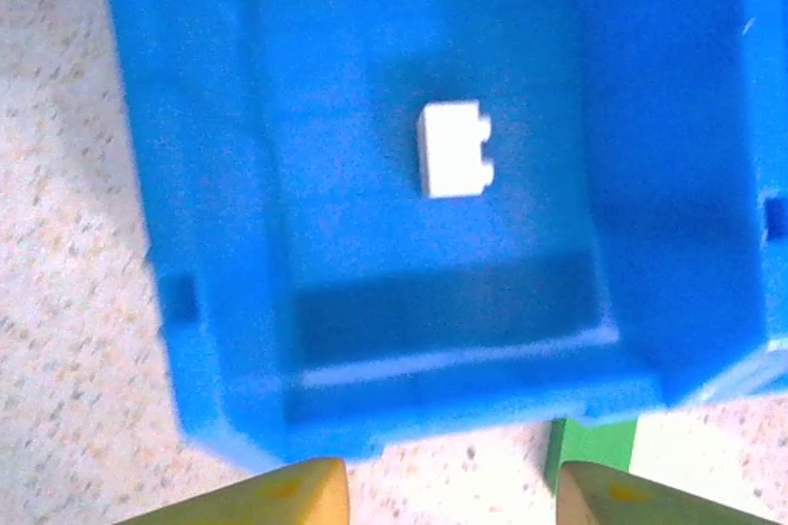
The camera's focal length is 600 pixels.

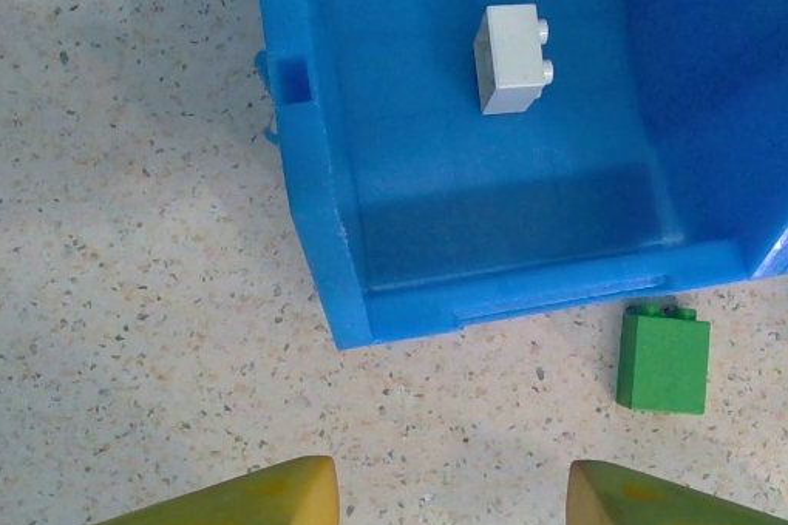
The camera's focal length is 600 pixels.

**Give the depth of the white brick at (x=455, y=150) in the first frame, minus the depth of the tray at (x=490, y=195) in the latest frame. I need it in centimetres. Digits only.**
-3.9

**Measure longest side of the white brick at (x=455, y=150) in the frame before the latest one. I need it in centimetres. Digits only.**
3.3

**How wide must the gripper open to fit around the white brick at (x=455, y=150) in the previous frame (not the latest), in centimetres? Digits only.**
2.2

